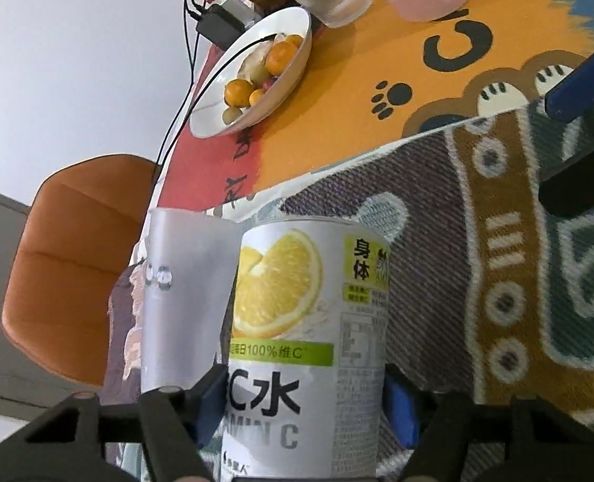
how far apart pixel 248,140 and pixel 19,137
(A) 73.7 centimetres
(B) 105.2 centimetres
(B) 105.2 centimetres

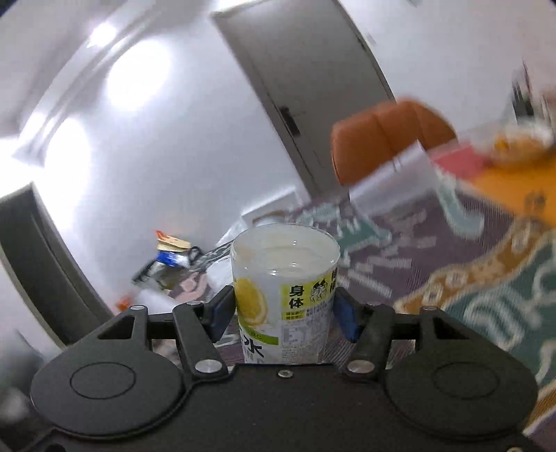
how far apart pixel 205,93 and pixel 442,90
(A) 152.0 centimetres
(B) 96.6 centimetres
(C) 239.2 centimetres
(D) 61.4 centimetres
(A) 152.0 centimetres

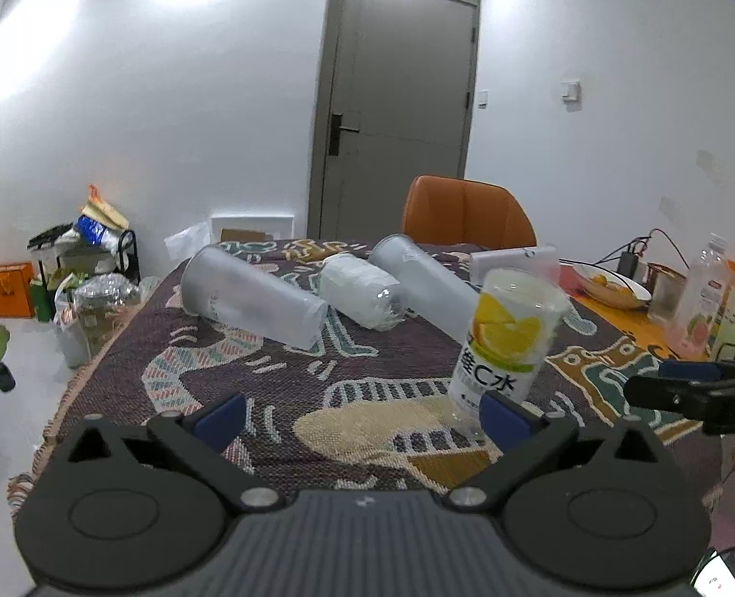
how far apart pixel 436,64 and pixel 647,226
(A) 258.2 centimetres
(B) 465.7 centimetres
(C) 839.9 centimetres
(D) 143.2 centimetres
(D) 143.2 centimetres

